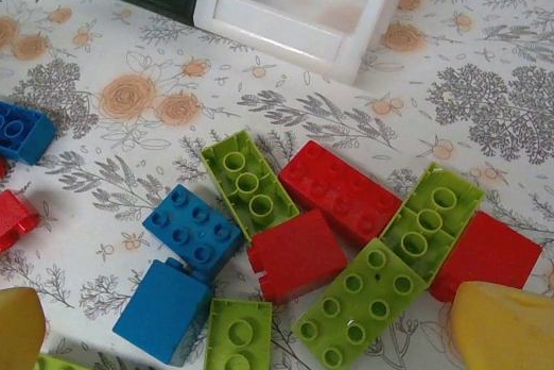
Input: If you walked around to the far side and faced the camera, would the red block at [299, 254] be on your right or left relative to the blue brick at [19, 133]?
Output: left
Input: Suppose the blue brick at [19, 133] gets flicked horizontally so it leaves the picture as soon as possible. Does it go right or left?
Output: left
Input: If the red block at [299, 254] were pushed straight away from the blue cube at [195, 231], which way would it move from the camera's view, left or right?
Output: right
